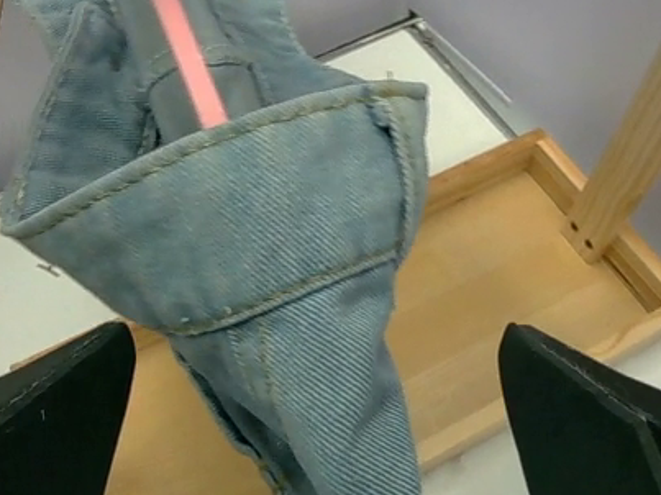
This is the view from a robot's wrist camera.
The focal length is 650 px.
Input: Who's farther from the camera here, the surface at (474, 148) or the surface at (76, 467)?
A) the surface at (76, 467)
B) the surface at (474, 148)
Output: B) the surface at (474, 148)
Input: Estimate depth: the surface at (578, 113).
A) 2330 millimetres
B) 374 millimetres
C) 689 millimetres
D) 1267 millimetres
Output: C) 689 millimetres
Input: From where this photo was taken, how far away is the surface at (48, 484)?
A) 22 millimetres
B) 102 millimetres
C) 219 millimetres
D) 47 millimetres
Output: B) 102 millimetres
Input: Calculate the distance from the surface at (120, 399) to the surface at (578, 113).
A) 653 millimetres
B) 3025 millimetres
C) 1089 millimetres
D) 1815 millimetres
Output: A) 653 millimetres
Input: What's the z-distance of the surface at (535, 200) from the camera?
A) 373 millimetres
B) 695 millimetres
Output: B) 695 millimetres
